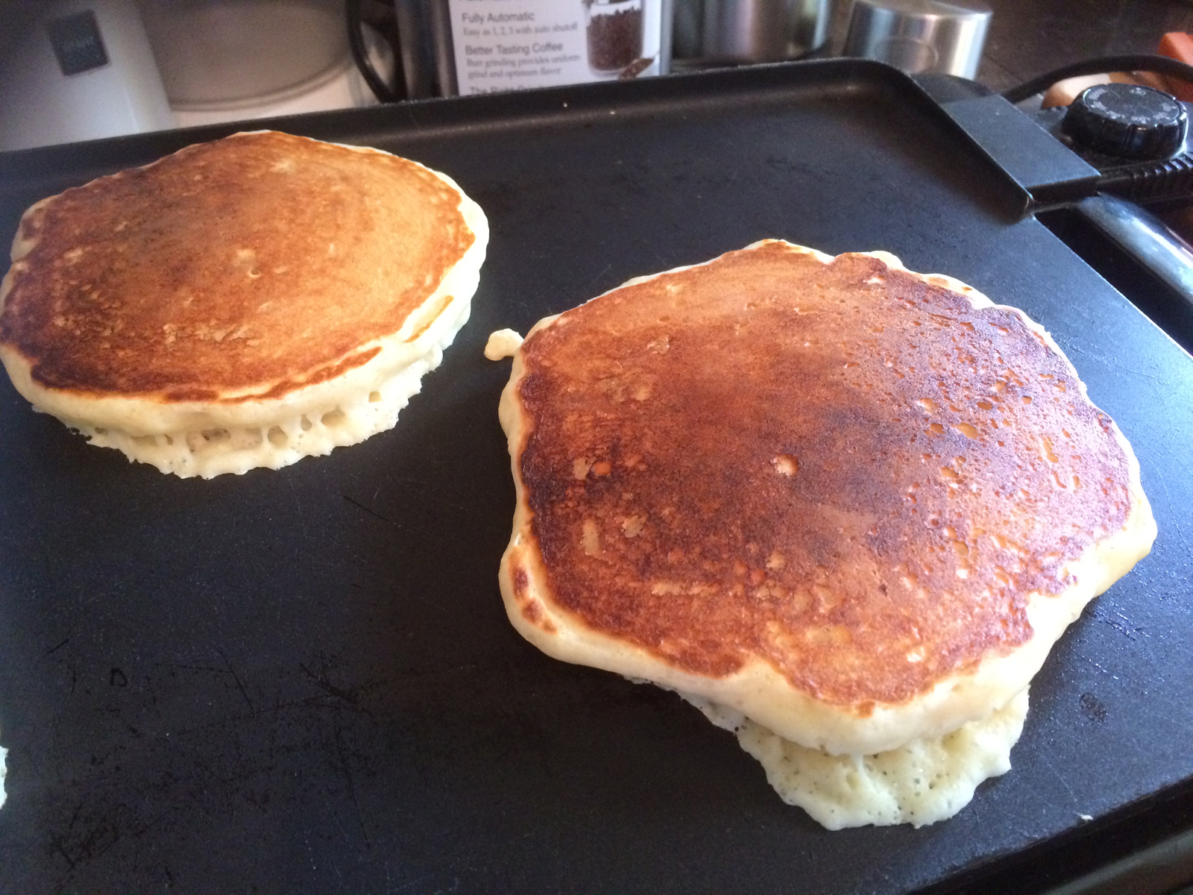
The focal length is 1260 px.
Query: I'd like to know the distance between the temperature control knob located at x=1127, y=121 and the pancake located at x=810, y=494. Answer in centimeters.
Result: approximately 20 cm
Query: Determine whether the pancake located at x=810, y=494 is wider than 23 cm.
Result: no
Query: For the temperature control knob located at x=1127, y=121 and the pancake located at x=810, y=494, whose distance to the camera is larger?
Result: the temperature control knob
